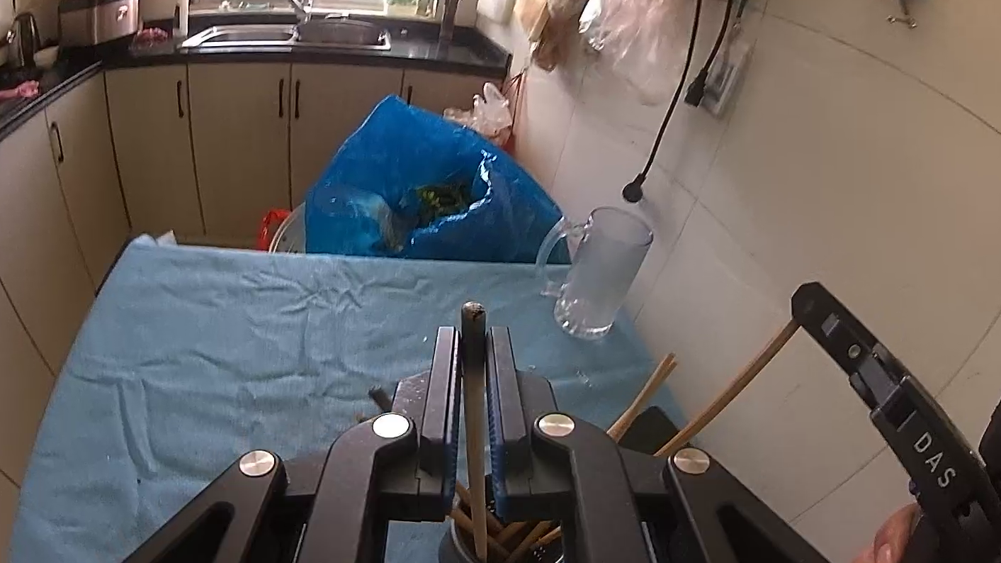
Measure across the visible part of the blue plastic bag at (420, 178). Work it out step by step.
Physical span ≈ 39.5 cm
Endpoints: (323, 173), (537, 184)
Span in pixels = √((537 − 323)² + (184 − 173)²) = 214 px
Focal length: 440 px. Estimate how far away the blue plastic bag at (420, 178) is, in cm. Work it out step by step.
Depth = focal length × physical span ÷ span in pixels = 440 × 39.5 ÷ 214 = 81.2 cm
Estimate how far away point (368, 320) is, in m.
0.48
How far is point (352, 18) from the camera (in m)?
1.60
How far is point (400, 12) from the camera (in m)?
1.74
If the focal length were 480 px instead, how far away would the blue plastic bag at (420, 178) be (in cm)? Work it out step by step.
Depth = focal length × physical span ÷ span in pixels = 480 × 39.5 ÷ 214 = 88.6 cm
